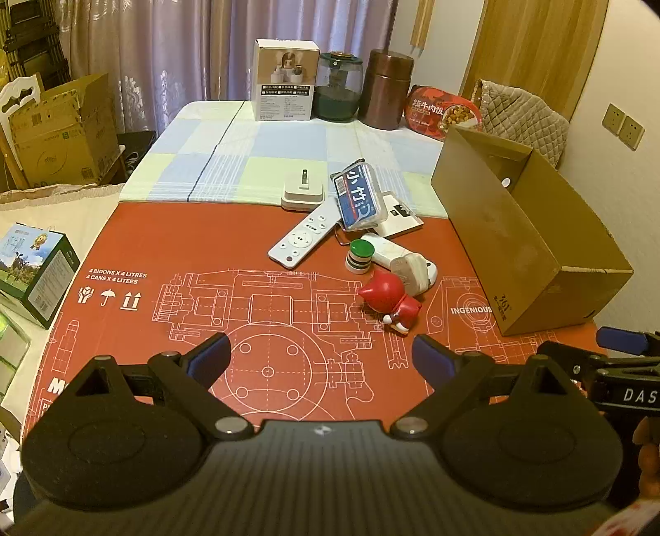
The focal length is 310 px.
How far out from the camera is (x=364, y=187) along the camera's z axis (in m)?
0.398

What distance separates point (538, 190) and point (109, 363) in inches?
26.57

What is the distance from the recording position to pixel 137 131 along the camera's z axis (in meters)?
1.468

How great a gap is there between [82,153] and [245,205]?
91.8 cm

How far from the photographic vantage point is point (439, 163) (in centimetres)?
52.4

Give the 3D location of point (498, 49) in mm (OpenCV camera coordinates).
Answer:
(505, -614, 617)

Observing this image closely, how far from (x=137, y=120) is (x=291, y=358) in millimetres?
1809

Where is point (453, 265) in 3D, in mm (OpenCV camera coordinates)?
(191, 3, 423)

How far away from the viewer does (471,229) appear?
0.424 metres

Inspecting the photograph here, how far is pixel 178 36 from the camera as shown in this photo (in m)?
1.110

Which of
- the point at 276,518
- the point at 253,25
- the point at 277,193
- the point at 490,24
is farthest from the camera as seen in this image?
the point at 253,25

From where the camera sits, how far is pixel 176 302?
0.323 m

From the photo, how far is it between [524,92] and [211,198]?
0.916m

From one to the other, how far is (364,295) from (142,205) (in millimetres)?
368

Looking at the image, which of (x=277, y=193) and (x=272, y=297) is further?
(x=277, y=193)

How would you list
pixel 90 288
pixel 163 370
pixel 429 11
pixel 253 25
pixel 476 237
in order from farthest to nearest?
pixel 253 25, pixel 429 11, pixel 476 237, pixel 90 288, pixel 163 370

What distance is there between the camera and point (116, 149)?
108.2 centimetres

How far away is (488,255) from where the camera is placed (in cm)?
38.3

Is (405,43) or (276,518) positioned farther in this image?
(405,43)

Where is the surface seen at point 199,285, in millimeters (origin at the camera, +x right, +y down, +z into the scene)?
(-146, 26, 344)

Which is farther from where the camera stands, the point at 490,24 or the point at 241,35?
the point at 241,35

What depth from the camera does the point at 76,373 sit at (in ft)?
0.773

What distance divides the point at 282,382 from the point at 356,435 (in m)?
0.242
